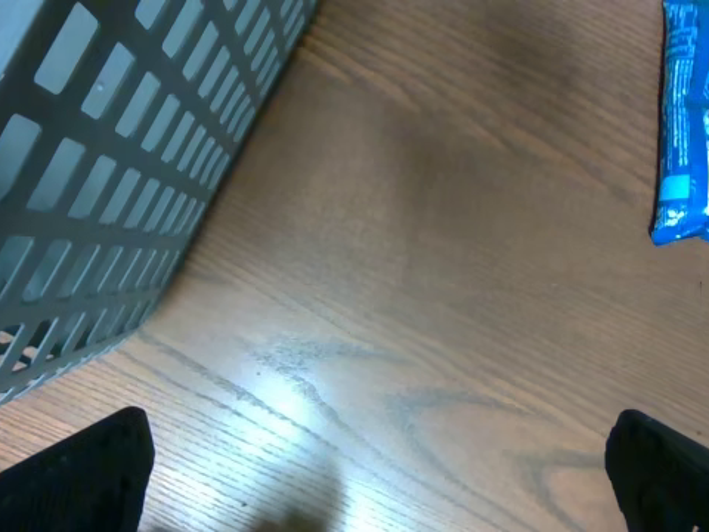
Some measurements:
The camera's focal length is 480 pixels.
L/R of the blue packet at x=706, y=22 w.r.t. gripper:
right
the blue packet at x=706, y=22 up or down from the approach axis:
up
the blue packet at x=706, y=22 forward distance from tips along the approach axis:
33 centimeters
